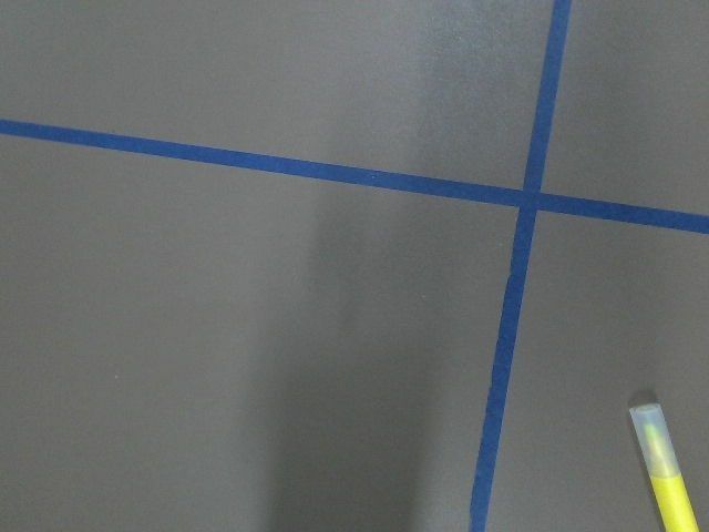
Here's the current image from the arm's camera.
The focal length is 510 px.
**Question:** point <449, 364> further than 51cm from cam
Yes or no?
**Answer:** no

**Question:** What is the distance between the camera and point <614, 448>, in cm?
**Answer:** 28.6cm

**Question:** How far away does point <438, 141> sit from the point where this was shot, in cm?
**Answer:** 31.1cm

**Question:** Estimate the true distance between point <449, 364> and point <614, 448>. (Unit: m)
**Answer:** 0.101m

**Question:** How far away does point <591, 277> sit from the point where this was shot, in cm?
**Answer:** 29.4cm

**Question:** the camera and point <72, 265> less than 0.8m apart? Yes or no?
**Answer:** yes

